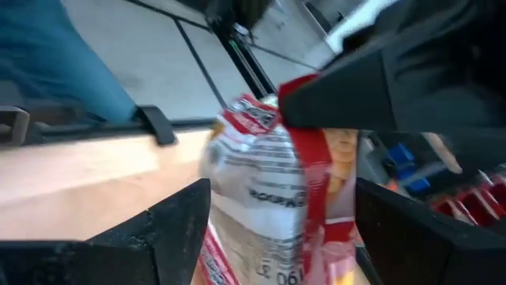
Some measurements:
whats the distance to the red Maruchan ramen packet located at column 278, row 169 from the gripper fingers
The red Maruchan ramen packet located at column 278, row 169 is 1.7 centimetres away.
